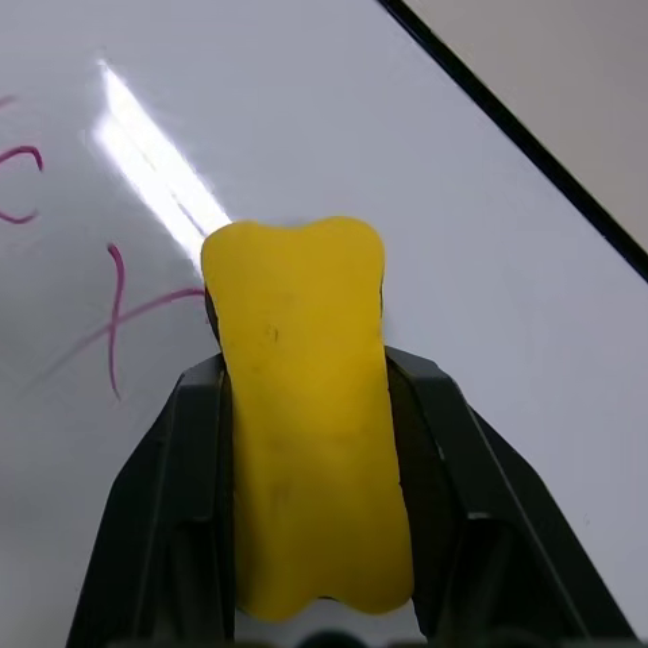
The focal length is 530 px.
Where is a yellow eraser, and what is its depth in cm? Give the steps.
Location: (294, 290)
Opposite edges: (290, 228), (324, 596)
Size in the image = √((324 − 290)² + (596 − 228)²) = 370 px
Real size ≈ 6.0 cm
Distance = focal length × real size / size in the image = 530 × 6.0 / 370 = 8.6 cm
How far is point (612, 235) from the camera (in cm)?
12.3
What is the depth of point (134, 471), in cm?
6.8
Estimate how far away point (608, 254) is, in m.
0.123
